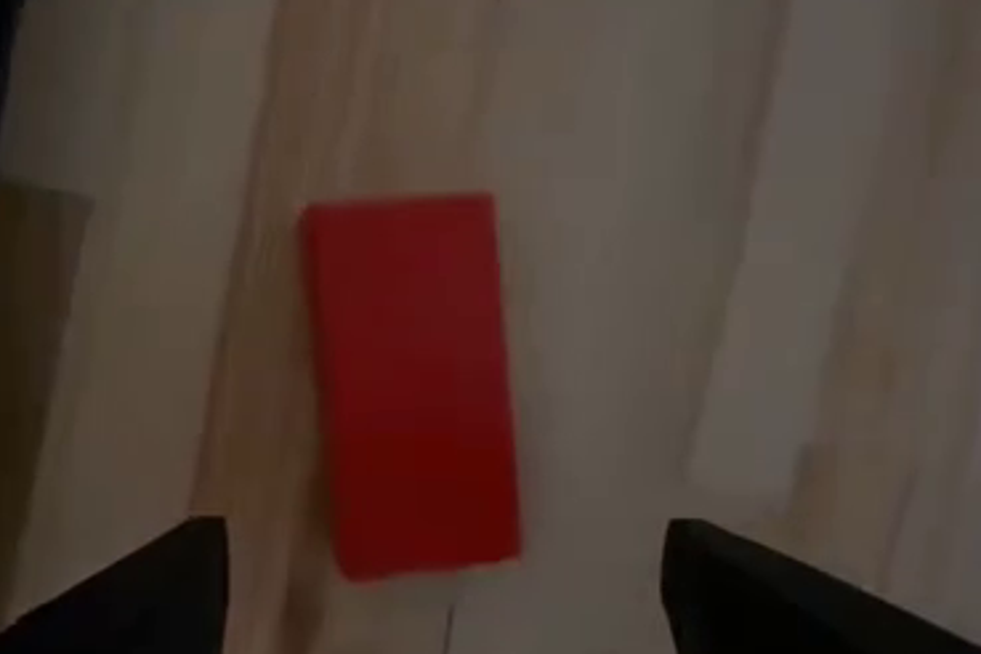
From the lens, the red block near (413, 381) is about 136 mm away.
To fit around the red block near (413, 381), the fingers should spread 31 mm.
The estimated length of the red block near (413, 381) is 58 mm.
